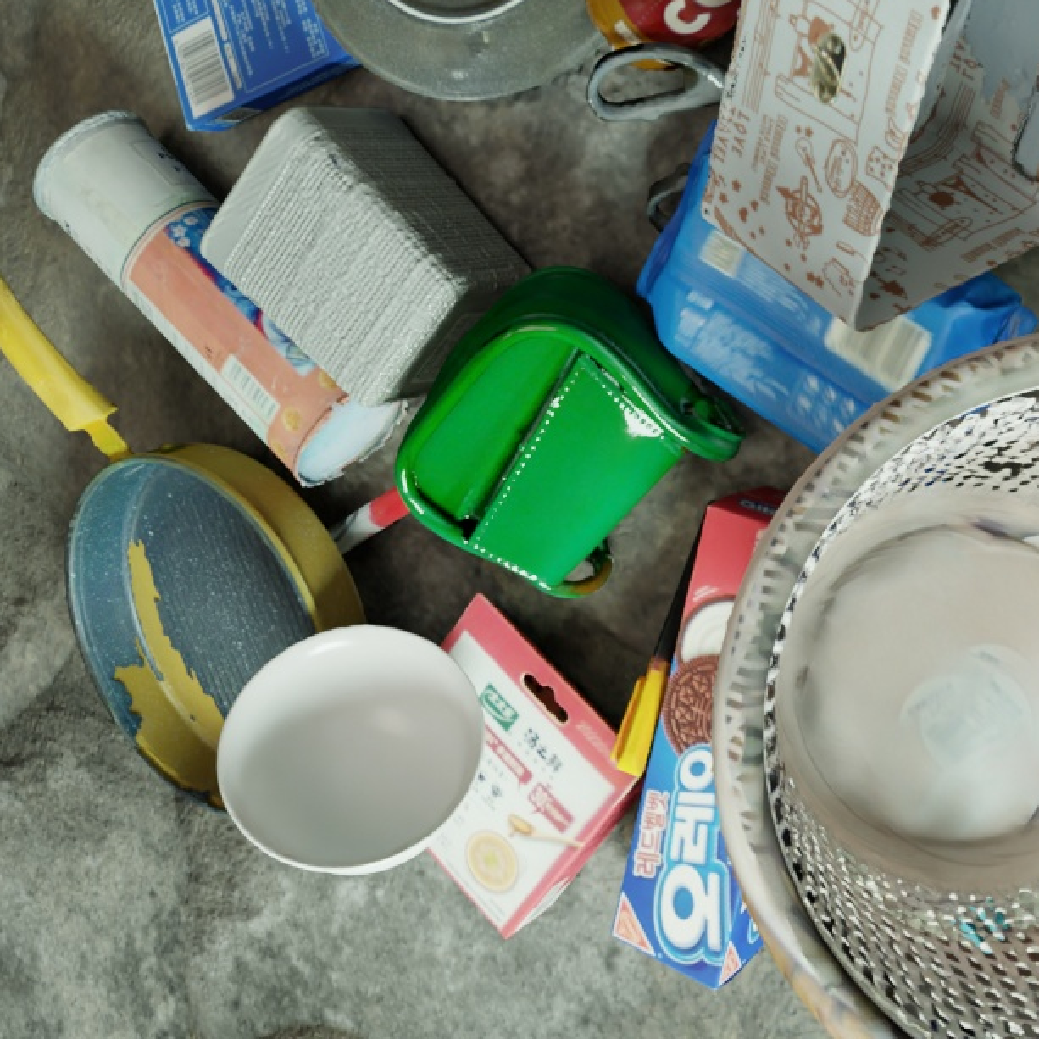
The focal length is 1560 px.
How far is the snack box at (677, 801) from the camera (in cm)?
66.5
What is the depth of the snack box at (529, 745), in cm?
73.4
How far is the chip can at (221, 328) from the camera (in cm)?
77.6
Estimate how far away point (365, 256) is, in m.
0.669
